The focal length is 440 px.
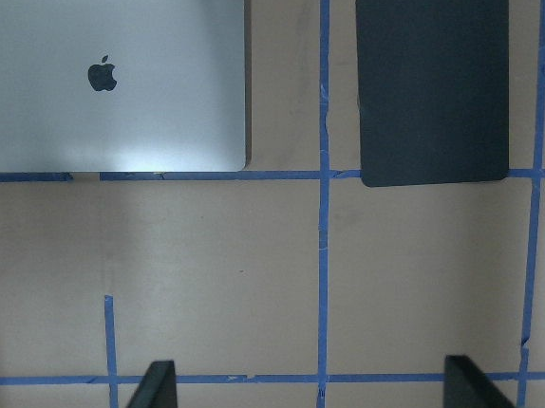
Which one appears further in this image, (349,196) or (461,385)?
(349,196)

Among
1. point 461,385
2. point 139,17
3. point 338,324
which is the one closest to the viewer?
point 461,385

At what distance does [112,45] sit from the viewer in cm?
47.2

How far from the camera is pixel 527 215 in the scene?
1.641 ft

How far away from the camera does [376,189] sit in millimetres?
496

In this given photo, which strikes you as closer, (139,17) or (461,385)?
(461,385)

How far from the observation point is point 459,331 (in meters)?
0.514

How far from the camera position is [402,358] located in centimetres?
51.7

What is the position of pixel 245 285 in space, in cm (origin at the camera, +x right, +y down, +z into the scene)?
(-3.1, 9.3, 50.7)

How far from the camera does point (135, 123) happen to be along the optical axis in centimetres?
48.0

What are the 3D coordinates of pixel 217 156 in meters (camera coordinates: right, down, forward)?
(-0.060, -0.052, 0.484)

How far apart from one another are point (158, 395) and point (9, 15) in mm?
494

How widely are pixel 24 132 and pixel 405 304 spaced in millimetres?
467

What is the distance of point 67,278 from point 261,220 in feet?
0.760

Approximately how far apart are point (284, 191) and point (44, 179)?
268 millimetres

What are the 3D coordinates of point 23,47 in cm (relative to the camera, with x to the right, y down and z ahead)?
(-26.5, -16.6, 47.1)

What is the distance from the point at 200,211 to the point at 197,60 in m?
0.164

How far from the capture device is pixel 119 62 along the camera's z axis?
0.474m

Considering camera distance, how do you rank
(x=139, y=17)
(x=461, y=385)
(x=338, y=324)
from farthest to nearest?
(x=338, y=324) → (x=139, y=17) → (x=461, y=385)

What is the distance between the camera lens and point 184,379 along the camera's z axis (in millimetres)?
518

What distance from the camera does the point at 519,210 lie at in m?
0.499

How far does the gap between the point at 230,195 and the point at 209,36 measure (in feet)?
0.564

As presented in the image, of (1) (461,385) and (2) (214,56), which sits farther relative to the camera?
(2) (214,56)
